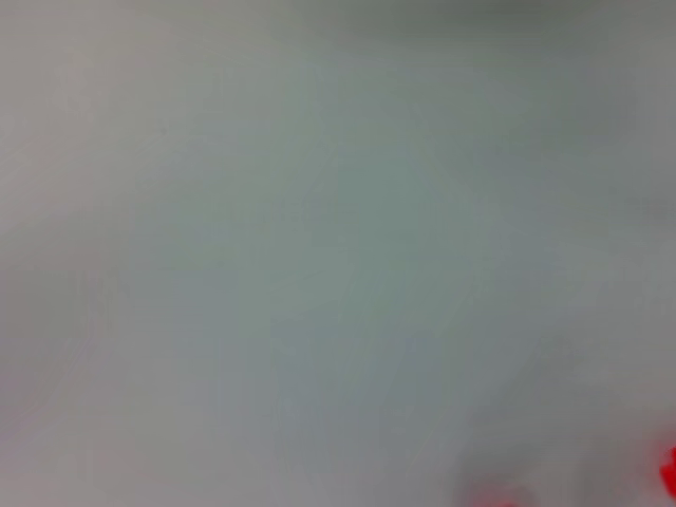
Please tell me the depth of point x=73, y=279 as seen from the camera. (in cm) About 23.7 cm.
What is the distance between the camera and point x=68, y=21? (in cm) About 26.6 cm.
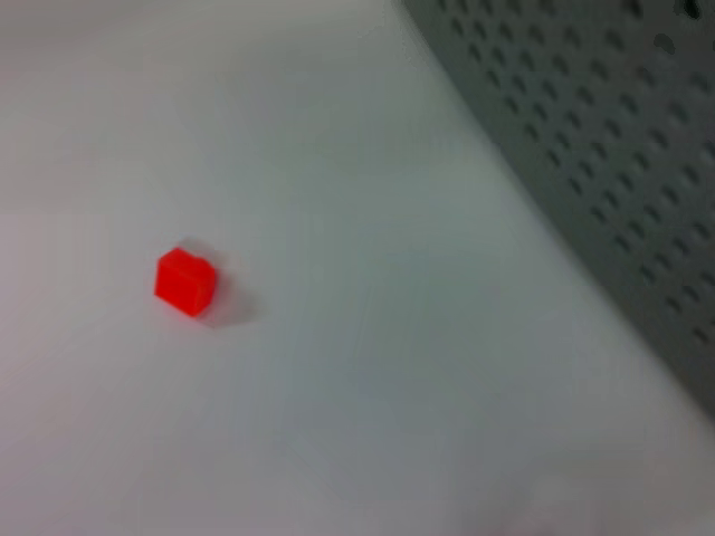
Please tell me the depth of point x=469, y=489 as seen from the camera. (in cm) About 20.7 cm.
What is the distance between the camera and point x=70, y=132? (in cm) About 24.8 cm.
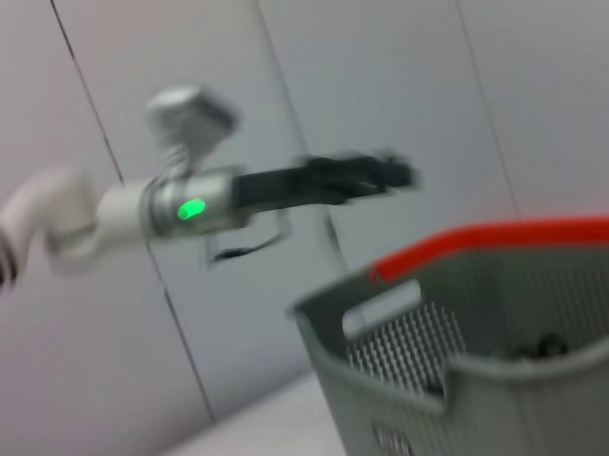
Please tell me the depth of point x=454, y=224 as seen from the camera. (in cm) About 73.1 cm.
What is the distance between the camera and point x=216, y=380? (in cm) About 96.0 cm.
